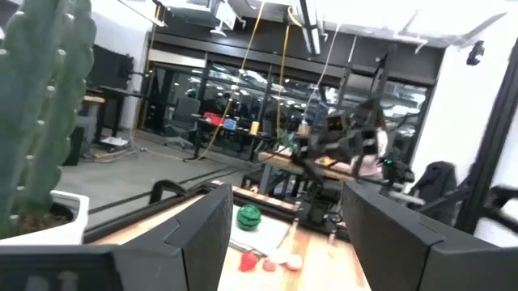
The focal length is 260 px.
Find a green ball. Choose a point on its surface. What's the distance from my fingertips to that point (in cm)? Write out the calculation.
Where the fingertips would meet: at (286, 193), depth ≈ 11.0 cm
Green ball: at (248, 212), depth ≈ 62.8 cm
Ahead = object depth - fingertip depth = 62.8 - 11.0 = 51.8 cm
Right of the fingertips ≈ -4.1 cm
Down from the fingertips ≈ 13.7 cm
Total distance = √(ahead² + right² + down²) = √(51.8² + (-4.1)² + 13.7²) = 53.7 cm
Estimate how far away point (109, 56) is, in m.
3.63
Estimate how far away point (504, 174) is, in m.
0.63
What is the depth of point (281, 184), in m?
2.99
